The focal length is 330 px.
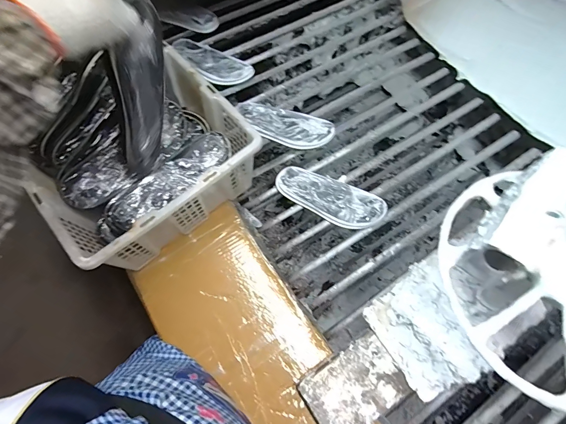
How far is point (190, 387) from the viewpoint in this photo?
1.262ft

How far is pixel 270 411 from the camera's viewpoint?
542mm

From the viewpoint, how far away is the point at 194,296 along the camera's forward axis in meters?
0.625

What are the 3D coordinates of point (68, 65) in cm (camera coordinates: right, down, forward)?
(-37.9, -25.9, 58.0)

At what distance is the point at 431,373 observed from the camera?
1.705 ft

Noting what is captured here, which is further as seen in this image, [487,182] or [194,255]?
[194,255]

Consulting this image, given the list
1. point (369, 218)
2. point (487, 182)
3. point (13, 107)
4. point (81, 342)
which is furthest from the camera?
point (81, 342)

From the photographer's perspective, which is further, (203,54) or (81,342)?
(81,342)

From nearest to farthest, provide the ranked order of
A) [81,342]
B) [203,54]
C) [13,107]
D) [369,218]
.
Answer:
[13,107]
[369,218]
[203,54]
[81,342]

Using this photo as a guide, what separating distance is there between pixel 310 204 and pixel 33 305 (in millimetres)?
1143

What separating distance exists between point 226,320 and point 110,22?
484mm

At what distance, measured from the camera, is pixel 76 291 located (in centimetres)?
126.1

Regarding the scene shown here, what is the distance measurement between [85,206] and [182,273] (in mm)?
209

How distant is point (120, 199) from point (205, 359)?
1.047 feet

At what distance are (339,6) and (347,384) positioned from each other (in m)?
1.119

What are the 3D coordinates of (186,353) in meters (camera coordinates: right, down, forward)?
(-0.168, 0.248, 0.573)

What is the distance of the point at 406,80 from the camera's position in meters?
1.190

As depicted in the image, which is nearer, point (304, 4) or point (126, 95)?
point (126, 95)

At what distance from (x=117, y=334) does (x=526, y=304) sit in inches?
48.67

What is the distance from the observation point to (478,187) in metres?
0.428

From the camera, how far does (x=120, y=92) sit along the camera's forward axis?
1.432ft

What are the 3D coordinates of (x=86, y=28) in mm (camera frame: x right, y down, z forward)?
(-184, -172, 307)

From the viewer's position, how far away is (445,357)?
514mm
